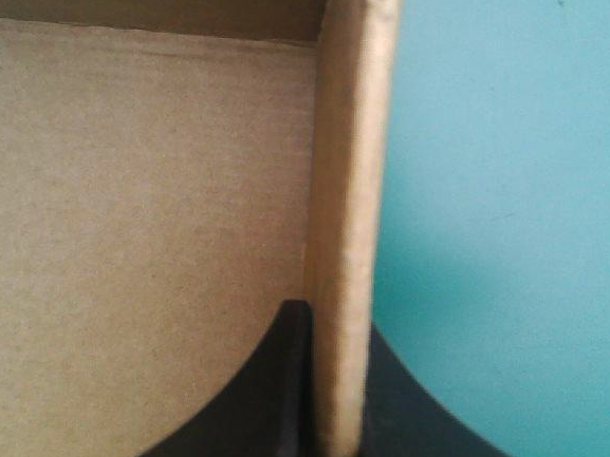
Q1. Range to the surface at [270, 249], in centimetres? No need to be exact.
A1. Close to 16 cm.

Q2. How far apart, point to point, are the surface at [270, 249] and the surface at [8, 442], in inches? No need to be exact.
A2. Just about 4 in.

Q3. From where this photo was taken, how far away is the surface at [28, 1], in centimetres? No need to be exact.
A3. Estimated at 13 cm.

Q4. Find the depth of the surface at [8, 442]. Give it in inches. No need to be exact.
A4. I'd estimate 7 in.

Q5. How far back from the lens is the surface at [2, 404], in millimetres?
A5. Roughly 178 mm.

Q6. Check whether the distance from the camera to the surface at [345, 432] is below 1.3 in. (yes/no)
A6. no

